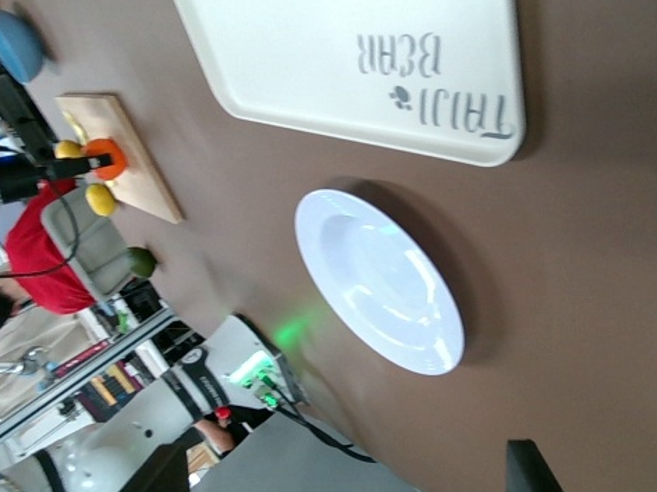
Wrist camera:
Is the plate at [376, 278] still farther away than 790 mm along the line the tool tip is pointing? Nope
